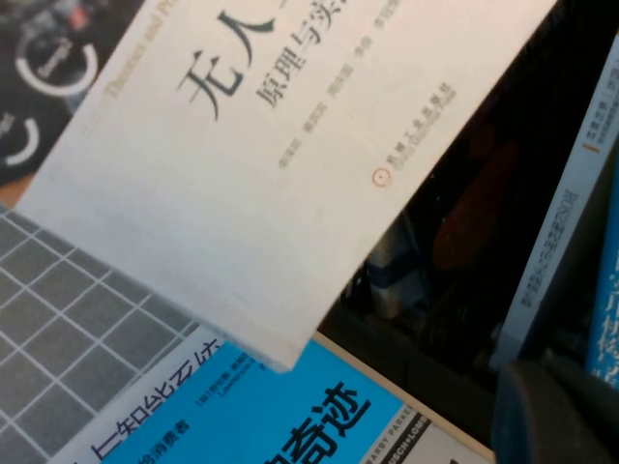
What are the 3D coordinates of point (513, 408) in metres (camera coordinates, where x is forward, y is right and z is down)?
(0.105, 0.037, 0.029)

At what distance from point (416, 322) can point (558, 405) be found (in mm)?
306

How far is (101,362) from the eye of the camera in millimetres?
445

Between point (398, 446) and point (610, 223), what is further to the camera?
point (398, 446)

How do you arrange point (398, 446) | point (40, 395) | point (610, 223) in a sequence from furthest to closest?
point (40, 395), point (398, 446), point (610, 223)

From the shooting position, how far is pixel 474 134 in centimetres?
34.0

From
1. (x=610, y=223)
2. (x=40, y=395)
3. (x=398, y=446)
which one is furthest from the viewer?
(x=40, y=395)

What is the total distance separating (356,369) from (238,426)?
74 mm

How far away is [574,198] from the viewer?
0.793 ft

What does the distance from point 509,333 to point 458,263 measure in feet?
0.313

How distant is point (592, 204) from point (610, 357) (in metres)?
0.063

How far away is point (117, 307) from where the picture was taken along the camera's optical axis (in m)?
0.481

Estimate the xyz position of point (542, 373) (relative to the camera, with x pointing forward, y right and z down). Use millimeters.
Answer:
(106, 42, 23)

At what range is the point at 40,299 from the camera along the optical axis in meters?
0.494

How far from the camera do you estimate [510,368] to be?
111 millimetres

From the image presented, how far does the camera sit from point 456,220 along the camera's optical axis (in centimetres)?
38.0

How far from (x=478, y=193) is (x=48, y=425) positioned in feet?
1.092

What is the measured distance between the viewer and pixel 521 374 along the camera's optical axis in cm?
10.6

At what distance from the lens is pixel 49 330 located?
1.546ft

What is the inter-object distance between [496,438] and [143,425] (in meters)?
0.257

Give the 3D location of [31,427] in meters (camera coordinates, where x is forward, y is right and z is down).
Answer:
(0.414, -0.193, 0.128)

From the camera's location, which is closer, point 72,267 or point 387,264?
point 387,264

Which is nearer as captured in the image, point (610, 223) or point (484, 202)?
point (610, 223)
